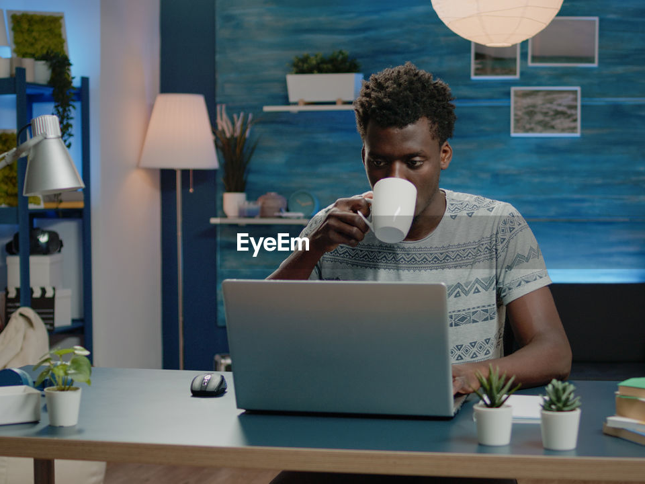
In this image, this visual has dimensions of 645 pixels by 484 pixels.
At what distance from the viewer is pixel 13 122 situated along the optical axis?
3.36 metres

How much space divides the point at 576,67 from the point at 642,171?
597 millimetres

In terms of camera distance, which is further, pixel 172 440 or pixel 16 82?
pixel 16 82

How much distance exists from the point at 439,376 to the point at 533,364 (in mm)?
366

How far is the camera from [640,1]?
12.2 ft

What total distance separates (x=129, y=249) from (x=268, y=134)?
3.03 ft

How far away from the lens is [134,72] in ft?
12.5

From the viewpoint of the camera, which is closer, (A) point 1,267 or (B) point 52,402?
(B) point 52,402

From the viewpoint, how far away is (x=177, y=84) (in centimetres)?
415

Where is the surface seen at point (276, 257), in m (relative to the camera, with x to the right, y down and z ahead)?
(-0.24, 0.08, 4.18)

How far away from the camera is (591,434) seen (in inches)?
42.9

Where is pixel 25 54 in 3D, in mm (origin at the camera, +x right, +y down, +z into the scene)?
(-1197, -757, 3194)

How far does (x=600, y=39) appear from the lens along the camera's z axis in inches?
148

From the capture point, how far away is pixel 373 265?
1704 millimetres

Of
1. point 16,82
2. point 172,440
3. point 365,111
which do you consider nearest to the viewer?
point 172,440

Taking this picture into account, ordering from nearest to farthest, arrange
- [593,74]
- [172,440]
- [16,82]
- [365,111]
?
[172,440] → [365,111] → [16,82] → [593,74]

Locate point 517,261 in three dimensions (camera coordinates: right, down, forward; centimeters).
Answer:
(40, 4, 160)

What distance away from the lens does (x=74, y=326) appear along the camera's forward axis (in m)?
3.32

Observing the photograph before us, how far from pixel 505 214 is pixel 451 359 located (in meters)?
0.33

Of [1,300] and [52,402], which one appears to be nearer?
[52,402]

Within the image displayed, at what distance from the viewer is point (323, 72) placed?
3793 mm

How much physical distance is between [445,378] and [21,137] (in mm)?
2424

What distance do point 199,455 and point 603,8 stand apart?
3382 millimetres
